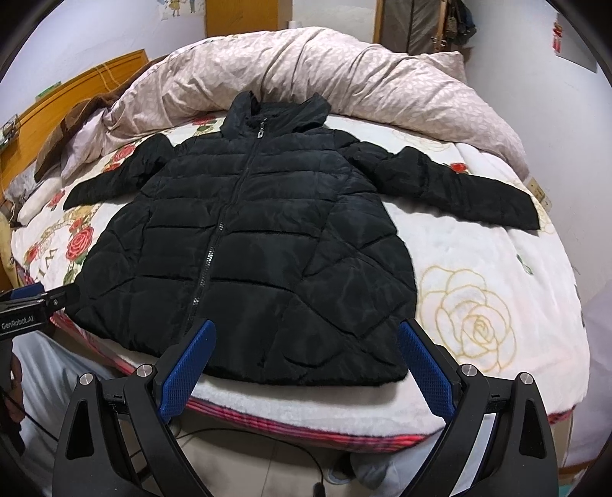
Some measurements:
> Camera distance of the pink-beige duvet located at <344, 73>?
about 55.1 cm
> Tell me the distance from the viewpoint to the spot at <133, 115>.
about 56.7 cm
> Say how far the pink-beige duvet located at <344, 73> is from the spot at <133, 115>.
about 74.4 cm
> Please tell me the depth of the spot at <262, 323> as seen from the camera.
about 23.1 cm
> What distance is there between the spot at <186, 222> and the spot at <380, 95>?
about 64.4 cm
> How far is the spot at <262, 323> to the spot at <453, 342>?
about 23.4 cm
